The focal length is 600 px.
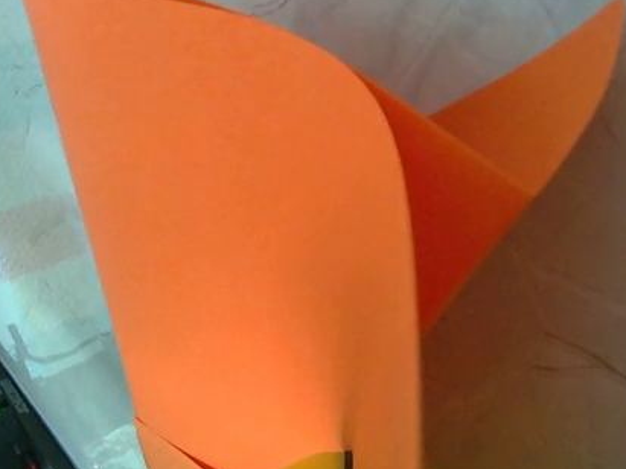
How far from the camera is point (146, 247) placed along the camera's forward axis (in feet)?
0.36

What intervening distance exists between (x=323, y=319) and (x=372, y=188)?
0.078 ft

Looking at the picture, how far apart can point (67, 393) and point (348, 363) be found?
257 mm

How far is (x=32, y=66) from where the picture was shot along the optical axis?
165mm

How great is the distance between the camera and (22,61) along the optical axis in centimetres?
17.1

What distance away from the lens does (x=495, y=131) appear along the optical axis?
6.0cm

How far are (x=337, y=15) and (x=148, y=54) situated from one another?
2.9 cm

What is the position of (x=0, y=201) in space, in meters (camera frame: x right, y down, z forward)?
(-0.131, -0.014, 0.258)

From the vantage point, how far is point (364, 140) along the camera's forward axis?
67mm

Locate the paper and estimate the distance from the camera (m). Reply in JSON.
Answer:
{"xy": [245, 229], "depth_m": 0.089}

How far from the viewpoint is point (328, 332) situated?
0.09 meters

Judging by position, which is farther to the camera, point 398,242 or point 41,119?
point 41,119

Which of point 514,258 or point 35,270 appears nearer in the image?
point 514,258

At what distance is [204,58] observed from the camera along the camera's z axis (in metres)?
0.08

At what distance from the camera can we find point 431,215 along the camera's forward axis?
6.5cm

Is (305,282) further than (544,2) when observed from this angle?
Yes

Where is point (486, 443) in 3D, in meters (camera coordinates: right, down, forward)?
(0.023, 0.028, 0.078)

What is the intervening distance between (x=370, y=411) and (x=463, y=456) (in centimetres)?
1.5
